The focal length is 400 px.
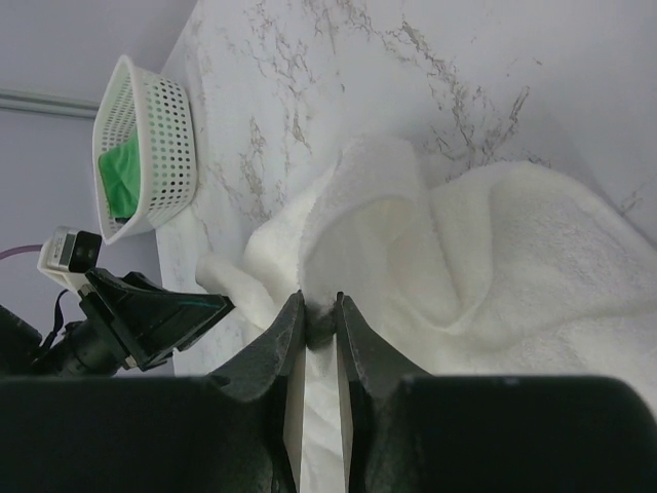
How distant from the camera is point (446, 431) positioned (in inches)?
1.23

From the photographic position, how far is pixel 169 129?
1.831ft

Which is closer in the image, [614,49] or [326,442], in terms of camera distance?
[614,49]

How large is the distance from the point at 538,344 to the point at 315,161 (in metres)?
0.240

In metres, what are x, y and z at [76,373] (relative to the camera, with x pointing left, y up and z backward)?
(0.225, -0.113, -0.357)

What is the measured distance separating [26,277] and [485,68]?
800 millimetres

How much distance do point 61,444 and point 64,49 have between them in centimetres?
79.7

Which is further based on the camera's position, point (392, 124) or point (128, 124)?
point (128, 124)

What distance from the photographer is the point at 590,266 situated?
0.666 ft

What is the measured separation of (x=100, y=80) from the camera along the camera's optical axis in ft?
2.391

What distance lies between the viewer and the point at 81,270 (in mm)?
386

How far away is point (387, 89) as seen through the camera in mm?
300

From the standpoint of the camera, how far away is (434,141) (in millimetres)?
271

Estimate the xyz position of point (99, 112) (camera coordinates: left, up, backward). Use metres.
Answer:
(0.406, 0.241, -0.709)

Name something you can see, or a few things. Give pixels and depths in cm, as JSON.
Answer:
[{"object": "white towel", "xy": [493, 257], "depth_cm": 24.4}]

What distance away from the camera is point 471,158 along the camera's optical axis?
25.1 cm

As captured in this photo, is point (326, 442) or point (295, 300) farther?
point (326, 442)

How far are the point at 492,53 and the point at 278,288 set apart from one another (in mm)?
261
